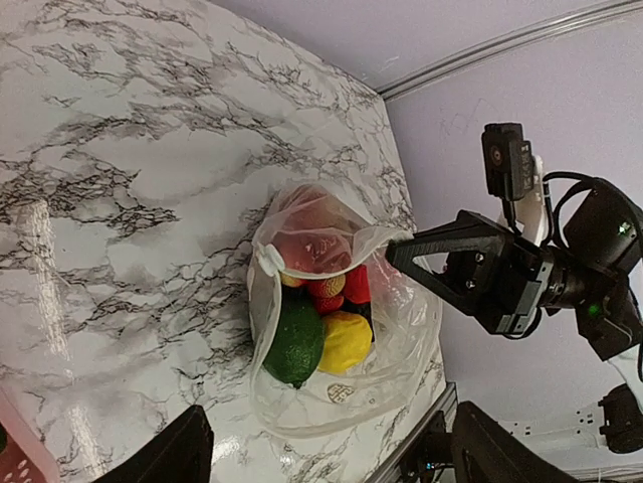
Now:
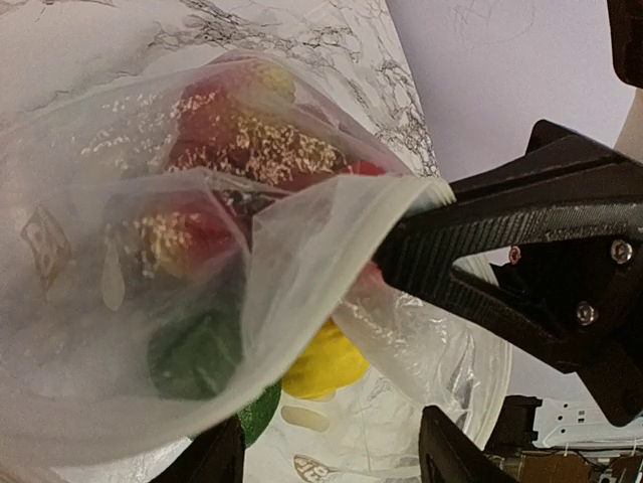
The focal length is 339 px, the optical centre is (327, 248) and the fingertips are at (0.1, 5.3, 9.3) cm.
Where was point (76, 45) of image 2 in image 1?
[210, 162]
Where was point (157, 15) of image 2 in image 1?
[249, 144]
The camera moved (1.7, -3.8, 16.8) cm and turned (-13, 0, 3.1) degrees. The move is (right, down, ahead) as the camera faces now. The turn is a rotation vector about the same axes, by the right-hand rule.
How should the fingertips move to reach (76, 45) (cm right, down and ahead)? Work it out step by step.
In image 1: (210, 162)
Lens distortion: too large to triangulate
Depth: about 13.5 cm
Right of the camera: about -14.6 cm
Down from the camera: about -11.7 cm
From the fingertips = (right, down, depth) - fingertips = (-14.6, -11.7, 13.5) - (0.1, 5.3, 9.3) = (-14.7, -17.0, 4.2) cm
Would closing now pinch that exact spot? no
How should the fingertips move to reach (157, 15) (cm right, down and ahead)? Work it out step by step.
In image 1: (249, 144)
Lens distortion: too large to triangulate
Depth: about 17.6 cm
Right of the camera: about -11.8 cm
Down from the camera: about -16.1 cm
From the fingertips = (right, down, depth) - fingertips = (-11.8, -16.1, 17.6) - (0.1, 5.3, 9.3) = (-11.9, -21.4, 8.3) cm
Would closing now pinch that exact spot? no
